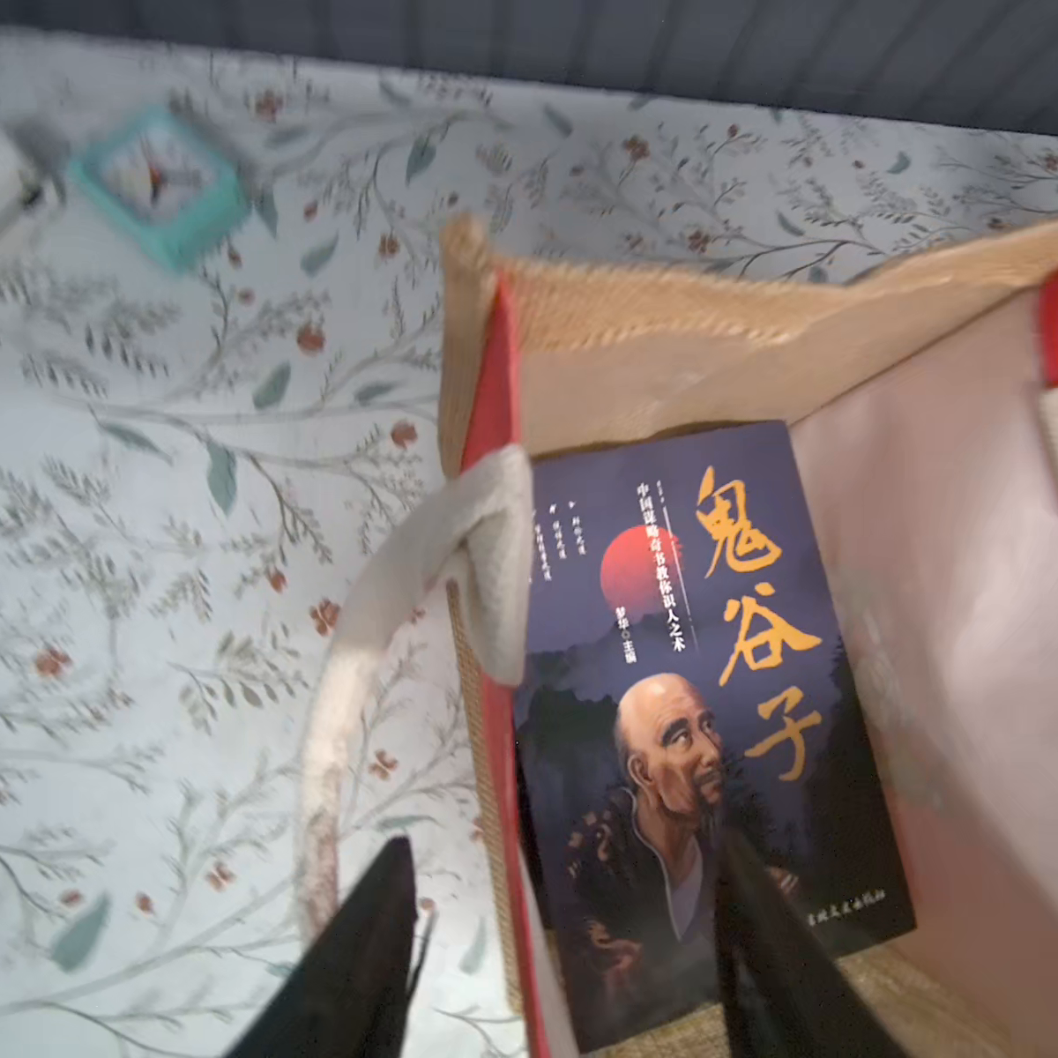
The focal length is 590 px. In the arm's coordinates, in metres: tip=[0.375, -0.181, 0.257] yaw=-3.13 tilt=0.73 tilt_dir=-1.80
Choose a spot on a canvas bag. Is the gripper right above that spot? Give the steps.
Canvas bag: at (1026, 446)
Going straight down, the gripper lands at: (526, 820)
Gap right in the image: about 0.151 m
Gap up in the image: about 0.090 m
Image right, in the arm's axes = (cos(yaw), sin(yaw)) = (cos(-3.13), sin(-3.13)) = (-1.000, -0.012)
Image up, in the arm's axes = (-sin(yaw), cos(yaw)) = (0.012, -1.000)
Move = gap right * image right + gap up * image up = 0.151 * (-1.000, -0.012) + 0.090 * (0.012, -1.000) = (-0.150, -0.092) m
Goal = tip + move = (0.375, -0.181) + (-0.150, -0.092) = (0.225, -0.273) m
Distance to move = sqrt((-0.150)^2 + (-0.092)^2) = 0.176 m
Lined up (within 0.02 m)? 0.176 >= 0.02, so no
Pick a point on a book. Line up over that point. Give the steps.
Book: at (691, 721)
Going straight down, the gripper lands at: (526, 820)
Gap right in the image: about 0.077 m
Gap up in the image: about 0.013 m
Image right, in the arm's axes = (cos(yaw), sin(yaw)) = (cos(-3.13), sin(-3.13)) = (-1.000, -0.012)
Image up, in the arm's axes = (-sin(yaw), cos(yaw)) = (0.012, -1.000)
Move = gap right * image right + gap up * image up = 0.077 * (-1.000, -0.012) + 0.013 * (0.012, -1.000) = (-0.077, -0.014) m
Goal = tip + move = (0.375, -0.181) + (-0.077, -0.014) = (0.298, -0.195) m
Distance to move = sqrt((-0.077)^2 + (-0.014)^2) = 0.078 m
Lined up to begin with (within 0.02 m)? 0.078 >= 0.02, so no
